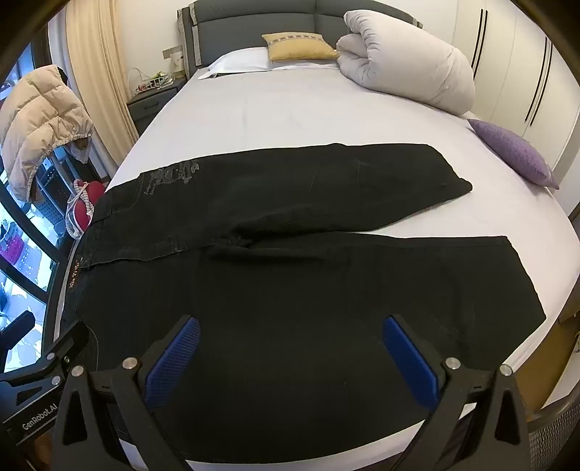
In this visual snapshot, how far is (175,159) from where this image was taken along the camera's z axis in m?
0.41

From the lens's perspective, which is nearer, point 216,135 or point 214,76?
point 216,135

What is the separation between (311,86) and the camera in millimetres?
695

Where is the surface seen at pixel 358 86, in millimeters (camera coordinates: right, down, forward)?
(290, -702, 739)

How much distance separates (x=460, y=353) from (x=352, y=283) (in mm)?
157

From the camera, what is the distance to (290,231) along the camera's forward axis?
255 mm

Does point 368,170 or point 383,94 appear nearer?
point 368,170

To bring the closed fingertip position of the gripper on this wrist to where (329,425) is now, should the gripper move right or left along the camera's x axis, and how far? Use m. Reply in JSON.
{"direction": "right", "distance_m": 0.032}

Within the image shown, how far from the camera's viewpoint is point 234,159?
0.34 meters

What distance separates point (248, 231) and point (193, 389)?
17.9cm

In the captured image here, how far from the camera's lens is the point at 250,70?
939 millimetres

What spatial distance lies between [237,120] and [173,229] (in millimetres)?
405

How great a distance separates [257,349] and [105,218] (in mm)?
319

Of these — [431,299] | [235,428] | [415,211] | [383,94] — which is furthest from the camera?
[383,94]

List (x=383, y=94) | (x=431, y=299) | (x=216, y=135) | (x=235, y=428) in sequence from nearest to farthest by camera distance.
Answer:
(x=235, y=428), (x=431, y=299), (x=216, y=135), (x=383, y=94)

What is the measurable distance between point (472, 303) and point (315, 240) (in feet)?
0.72

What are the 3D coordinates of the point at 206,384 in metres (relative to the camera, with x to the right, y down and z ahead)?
(-0.077, 0.124, 0.165)

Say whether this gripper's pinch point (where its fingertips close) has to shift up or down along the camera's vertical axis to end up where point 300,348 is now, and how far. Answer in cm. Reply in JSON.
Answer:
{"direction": "down", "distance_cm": 5.4}

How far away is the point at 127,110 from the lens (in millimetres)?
1053

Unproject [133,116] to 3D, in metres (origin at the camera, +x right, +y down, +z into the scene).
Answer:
(-1.196, -1.010, 1.148)

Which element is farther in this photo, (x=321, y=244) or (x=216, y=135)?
(x=216, y=135)

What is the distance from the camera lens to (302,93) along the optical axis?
63.8 centimetres

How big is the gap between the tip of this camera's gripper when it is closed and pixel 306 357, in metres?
0.08

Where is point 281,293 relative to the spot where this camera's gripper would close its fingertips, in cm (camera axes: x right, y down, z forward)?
(-1.0, 0.8, 9.0)

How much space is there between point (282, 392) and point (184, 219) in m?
0.23

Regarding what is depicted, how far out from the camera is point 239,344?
0.19m

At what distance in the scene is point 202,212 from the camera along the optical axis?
0.885ft
